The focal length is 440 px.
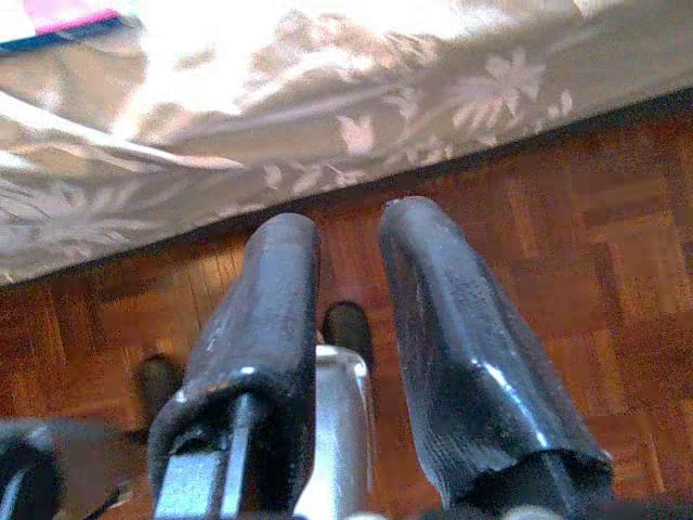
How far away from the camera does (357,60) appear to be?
27.4cm

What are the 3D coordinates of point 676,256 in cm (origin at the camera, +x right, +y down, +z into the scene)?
(52.5, 0.0, 68.4)

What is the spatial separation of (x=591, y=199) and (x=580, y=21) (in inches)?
18.29

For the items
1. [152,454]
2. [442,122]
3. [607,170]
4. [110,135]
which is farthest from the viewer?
[607,170]

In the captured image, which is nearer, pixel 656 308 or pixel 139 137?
pixel 139 137

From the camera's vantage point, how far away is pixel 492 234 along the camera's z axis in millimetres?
696

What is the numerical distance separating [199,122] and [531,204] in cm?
56.1

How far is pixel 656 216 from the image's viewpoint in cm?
68.3

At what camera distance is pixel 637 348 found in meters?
0.696

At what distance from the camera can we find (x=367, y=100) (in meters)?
0.312

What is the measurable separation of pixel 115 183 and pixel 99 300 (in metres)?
0.486

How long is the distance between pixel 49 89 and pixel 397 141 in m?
0.259

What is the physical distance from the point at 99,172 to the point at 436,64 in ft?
0.814

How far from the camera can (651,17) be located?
0.997 ft

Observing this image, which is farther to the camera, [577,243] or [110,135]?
[577,243]

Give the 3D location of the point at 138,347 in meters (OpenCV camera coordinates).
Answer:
(-0.348, 0.154, 0.733)

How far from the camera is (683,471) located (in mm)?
696

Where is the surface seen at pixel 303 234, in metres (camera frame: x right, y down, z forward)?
(-0.007, -0.004, 0.079)

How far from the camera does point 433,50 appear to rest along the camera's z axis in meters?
0.279

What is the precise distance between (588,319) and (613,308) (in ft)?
0.141

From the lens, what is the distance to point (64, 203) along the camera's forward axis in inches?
13.29

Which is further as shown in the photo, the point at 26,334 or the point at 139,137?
the point at 26,334

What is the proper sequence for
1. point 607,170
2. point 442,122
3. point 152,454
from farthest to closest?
point 607,170
point 442,122
point 152,454
